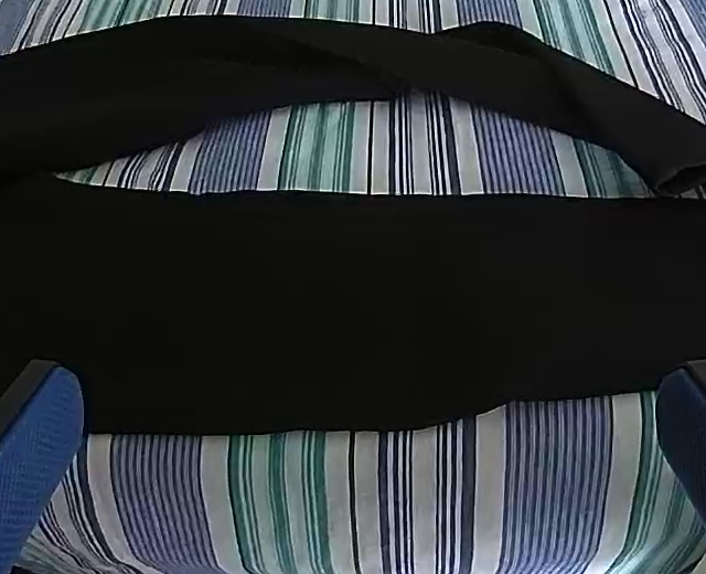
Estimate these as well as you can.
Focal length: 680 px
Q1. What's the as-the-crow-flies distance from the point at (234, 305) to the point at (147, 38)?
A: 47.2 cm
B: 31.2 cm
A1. B

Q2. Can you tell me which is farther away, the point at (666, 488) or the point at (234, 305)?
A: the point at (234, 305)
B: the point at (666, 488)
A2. A

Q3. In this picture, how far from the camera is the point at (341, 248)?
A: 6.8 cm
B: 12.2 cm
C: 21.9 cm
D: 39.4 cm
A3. D

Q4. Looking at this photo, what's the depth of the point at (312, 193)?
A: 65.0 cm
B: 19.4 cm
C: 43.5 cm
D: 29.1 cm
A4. C

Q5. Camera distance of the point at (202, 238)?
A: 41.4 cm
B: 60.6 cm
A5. A

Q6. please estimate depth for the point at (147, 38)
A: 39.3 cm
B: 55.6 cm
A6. B

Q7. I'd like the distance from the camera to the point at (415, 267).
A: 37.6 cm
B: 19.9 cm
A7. A

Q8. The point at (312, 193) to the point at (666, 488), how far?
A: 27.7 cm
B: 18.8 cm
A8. A

